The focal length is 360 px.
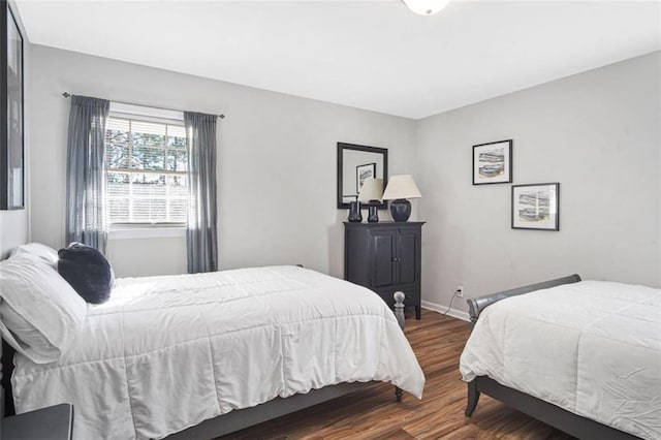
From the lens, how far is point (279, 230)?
12.6 ft

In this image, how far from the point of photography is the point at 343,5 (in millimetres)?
2219

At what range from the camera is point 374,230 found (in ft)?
13.0

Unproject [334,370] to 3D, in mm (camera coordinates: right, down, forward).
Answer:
(21, 887, 2137)

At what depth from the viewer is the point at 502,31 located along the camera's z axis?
2.53m

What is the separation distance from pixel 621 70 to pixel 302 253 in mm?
3313

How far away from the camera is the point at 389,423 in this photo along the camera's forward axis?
2188 mm

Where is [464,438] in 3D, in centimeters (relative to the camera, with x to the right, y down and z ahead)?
(76, 124, 206)

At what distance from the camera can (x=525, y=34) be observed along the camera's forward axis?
101 inches

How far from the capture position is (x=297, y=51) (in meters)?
2.86

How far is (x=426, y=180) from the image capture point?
190 inches

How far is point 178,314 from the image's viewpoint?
1868mm

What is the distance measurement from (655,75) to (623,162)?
2.22 feet

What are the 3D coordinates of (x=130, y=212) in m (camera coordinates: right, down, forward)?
(-1.74, -0.07, 3.14)

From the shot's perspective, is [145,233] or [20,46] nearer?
[20,46]

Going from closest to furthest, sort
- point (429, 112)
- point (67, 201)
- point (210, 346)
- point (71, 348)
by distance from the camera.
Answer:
point (71, 348)
point (210, 346)
point (67, 201)
point (429, 112)

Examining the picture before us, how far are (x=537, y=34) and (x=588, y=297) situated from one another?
1.83m

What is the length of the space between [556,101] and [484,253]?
168cm

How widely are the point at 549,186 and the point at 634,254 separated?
0.88 meters

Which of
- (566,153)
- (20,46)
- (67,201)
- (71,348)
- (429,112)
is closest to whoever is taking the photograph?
(71,348)

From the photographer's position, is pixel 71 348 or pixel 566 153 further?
pixel 566 153

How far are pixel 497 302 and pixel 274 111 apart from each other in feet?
9.17

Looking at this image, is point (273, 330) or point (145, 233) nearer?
point (273, 330)
